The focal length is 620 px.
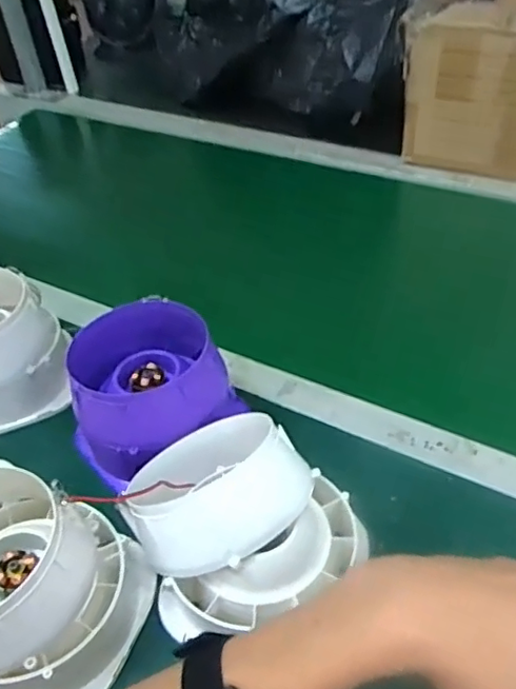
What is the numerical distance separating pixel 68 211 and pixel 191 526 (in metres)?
1.08

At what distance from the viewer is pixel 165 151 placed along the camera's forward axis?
4.627 feet

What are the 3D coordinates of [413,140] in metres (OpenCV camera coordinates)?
(0.202, -0.259, 0.842)

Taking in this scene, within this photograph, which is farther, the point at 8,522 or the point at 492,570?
the point at 8,522

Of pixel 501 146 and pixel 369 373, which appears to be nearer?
pixel 501 146

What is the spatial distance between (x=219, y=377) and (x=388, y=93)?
51.5 centimetres

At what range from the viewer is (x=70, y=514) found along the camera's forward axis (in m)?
0.38

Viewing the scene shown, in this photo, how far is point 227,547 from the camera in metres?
0.37

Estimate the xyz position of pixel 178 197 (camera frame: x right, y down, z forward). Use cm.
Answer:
(-18.3, -33.0, 149.0)

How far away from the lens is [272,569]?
1.228ft

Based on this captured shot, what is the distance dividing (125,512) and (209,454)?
7.2cm

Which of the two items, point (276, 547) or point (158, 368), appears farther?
point (158, 368)

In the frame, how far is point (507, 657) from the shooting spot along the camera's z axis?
240mm

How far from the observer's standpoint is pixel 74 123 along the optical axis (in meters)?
1.31

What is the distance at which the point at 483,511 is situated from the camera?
453 mm

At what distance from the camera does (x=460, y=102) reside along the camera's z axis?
2.589 feet

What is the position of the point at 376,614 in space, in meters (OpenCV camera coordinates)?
(0.050, 0.113, 0.246)

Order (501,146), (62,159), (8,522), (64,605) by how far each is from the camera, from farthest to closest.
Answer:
(62,159)
(501,146)
(8,522)
(64,605)

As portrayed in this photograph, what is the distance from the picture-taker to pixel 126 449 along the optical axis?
0.46m

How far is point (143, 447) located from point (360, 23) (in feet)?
2.12

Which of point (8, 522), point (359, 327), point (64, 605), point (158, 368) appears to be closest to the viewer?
point (64, 605)

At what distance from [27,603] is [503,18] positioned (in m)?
0.73

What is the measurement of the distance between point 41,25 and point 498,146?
796mm
